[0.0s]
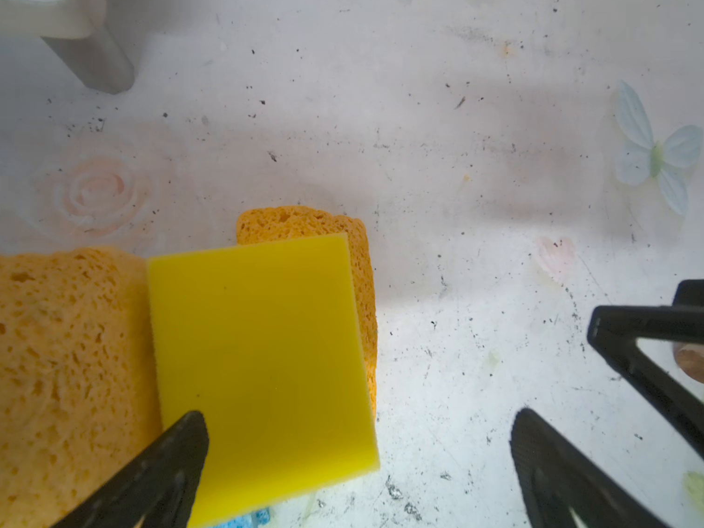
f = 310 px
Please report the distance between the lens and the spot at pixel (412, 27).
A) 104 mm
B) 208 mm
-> B)
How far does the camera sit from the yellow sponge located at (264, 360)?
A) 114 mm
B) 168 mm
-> A)
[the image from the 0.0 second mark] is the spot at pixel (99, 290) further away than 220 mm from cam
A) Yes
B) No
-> B)
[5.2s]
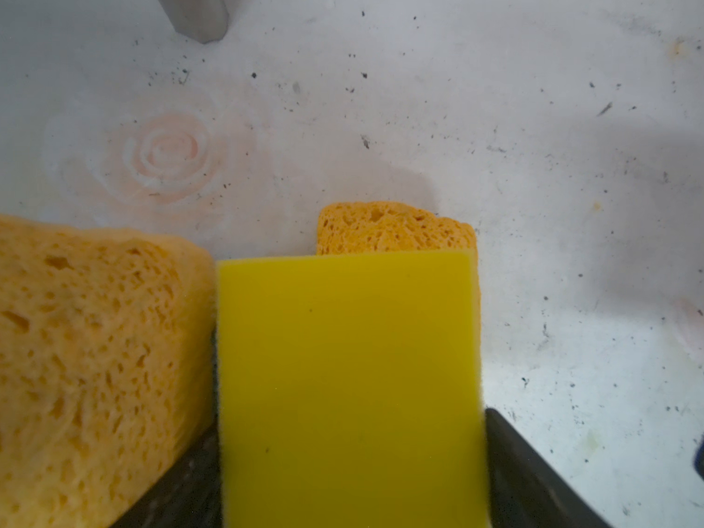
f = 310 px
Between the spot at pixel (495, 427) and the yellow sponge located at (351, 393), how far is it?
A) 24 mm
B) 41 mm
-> B)
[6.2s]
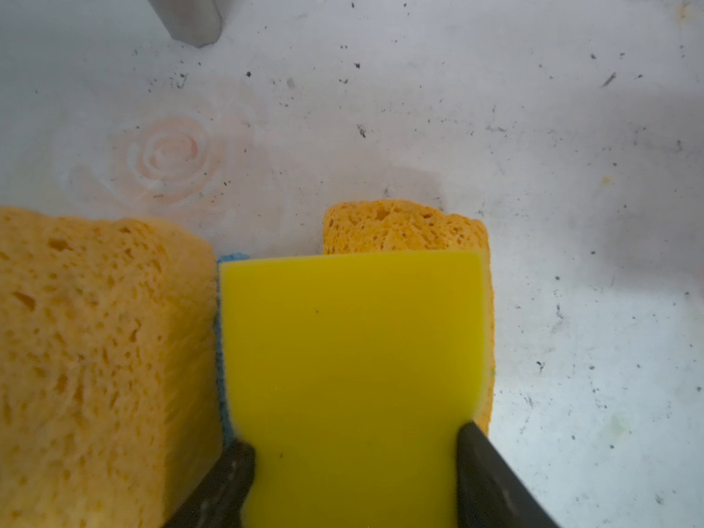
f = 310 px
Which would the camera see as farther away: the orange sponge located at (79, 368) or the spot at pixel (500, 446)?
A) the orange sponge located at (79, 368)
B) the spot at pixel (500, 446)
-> B)
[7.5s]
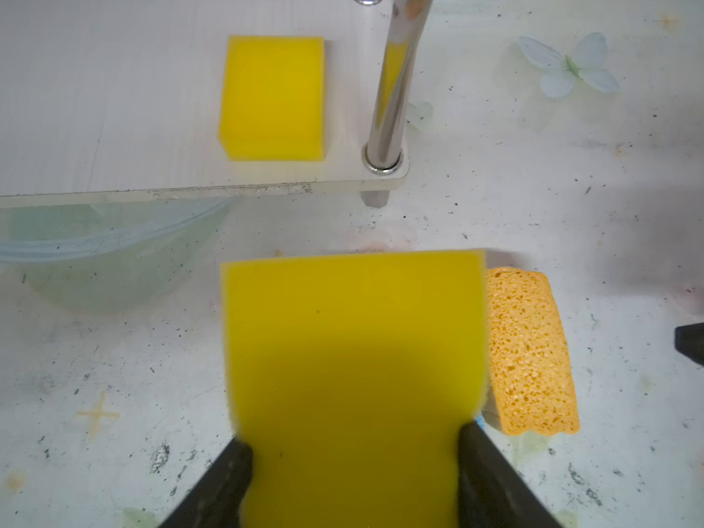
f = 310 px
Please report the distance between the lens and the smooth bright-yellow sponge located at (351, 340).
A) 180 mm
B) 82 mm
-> B)
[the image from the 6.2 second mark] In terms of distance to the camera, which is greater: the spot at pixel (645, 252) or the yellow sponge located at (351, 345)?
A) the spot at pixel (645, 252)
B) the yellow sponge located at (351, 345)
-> A)
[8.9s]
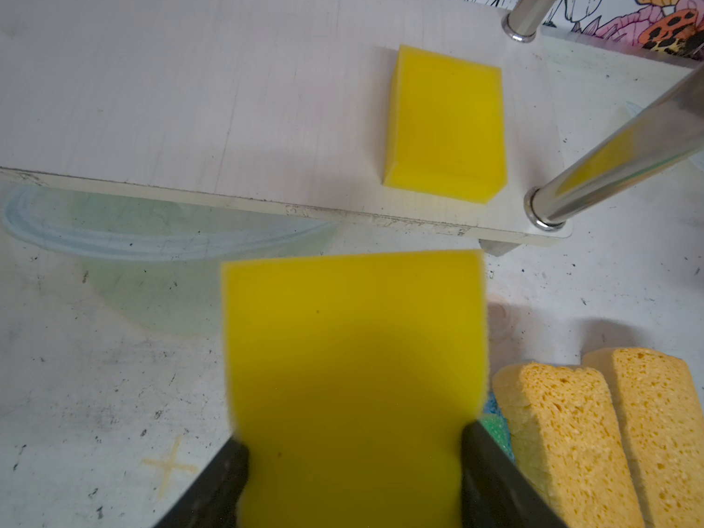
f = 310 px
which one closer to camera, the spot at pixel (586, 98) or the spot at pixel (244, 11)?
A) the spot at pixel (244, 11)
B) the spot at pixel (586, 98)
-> A)
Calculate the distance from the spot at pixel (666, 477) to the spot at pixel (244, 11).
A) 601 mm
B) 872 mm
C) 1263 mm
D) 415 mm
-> D)
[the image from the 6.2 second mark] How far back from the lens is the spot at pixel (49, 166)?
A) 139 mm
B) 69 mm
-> A)
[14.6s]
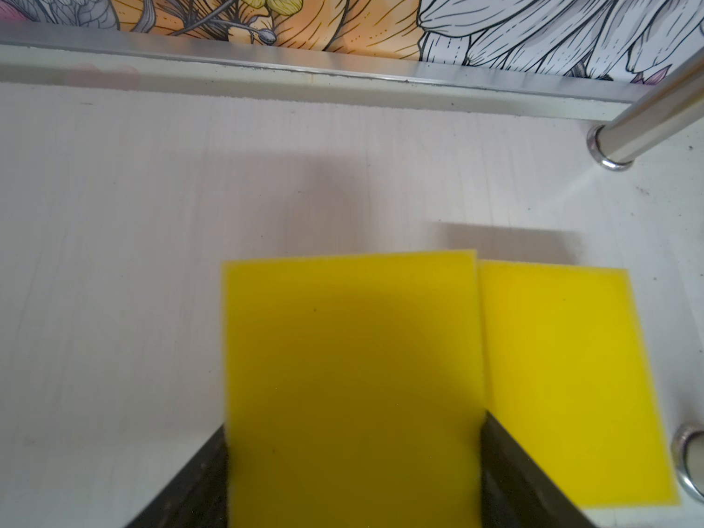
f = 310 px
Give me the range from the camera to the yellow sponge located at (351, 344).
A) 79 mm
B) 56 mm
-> A)
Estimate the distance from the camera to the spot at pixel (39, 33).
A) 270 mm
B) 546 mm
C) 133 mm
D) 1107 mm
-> A)
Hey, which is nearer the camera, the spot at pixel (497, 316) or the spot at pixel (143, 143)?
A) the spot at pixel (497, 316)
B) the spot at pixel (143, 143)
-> A)
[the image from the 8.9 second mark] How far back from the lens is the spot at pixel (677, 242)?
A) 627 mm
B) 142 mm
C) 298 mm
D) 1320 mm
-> C)
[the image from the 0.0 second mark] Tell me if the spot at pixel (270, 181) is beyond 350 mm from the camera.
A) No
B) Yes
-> A)
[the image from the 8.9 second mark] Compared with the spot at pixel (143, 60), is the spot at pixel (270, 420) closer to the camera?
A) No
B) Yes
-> B)
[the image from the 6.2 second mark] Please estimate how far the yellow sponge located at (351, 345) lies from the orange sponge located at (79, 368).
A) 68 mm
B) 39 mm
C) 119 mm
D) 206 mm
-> A)
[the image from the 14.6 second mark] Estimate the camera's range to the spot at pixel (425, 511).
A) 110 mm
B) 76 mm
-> B)
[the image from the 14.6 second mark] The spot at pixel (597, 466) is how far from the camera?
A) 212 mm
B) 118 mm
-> B)
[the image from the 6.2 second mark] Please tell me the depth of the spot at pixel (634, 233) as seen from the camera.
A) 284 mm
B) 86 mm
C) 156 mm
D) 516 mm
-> C)
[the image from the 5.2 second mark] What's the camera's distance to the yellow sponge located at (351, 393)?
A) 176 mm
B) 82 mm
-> B)
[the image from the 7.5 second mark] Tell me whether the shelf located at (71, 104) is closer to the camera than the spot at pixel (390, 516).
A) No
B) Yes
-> A)
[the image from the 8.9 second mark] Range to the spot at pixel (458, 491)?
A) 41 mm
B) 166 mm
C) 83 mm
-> C)
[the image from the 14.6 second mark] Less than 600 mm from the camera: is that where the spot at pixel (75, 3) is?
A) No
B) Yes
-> B)
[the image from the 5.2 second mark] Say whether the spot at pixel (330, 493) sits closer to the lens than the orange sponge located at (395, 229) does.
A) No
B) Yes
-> B)
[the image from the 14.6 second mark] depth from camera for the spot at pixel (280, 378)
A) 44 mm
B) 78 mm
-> B)
